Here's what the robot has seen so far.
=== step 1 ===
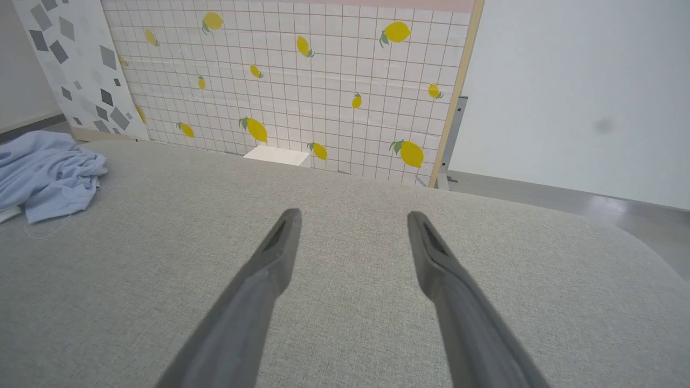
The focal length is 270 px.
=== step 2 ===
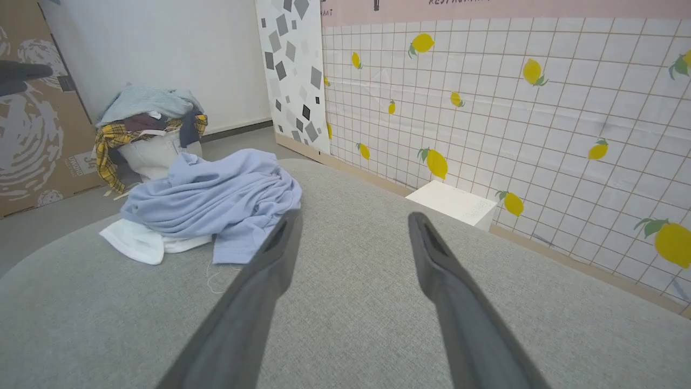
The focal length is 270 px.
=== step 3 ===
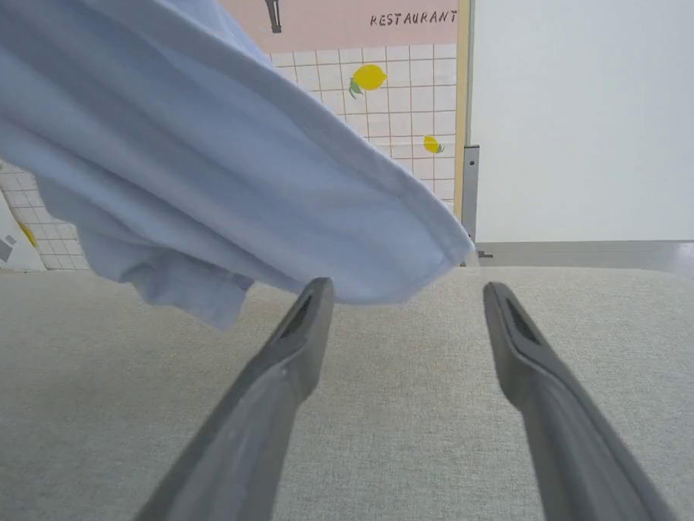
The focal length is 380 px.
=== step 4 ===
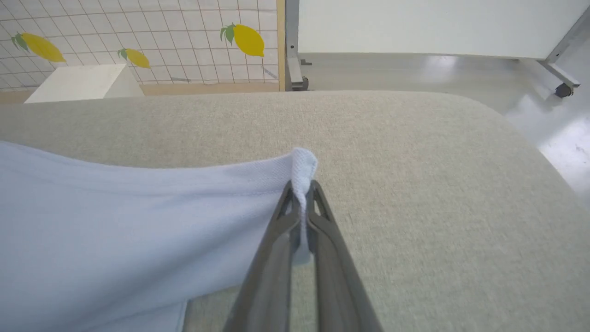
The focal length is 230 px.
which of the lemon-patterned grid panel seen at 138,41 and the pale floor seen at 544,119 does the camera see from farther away pale floor
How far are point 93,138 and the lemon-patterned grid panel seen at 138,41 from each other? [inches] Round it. 24
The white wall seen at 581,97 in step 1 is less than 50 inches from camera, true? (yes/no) yes
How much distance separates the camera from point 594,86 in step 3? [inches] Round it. 34
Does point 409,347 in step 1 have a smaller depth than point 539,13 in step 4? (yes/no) yes
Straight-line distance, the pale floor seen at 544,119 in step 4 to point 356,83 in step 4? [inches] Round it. 27
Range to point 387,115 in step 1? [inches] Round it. 34
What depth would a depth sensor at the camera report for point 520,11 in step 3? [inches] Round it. 33
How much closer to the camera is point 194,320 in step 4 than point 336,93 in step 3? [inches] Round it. 28
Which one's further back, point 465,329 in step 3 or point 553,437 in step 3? point 465,329 in step 3
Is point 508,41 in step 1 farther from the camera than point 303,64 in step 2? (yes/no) no
